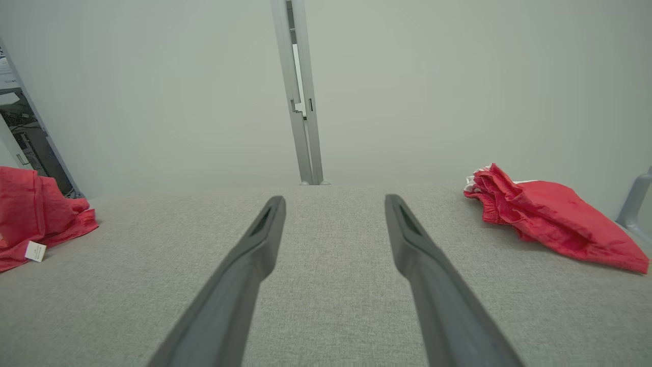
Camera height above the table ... 216mm.
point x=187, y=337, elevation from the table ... 164mm.
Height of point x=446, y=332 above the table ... 159mm.
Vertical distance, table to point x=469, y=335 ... 160mm.
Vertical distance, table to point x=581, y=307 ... 0mm.
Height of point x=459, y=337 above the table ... 160mm.
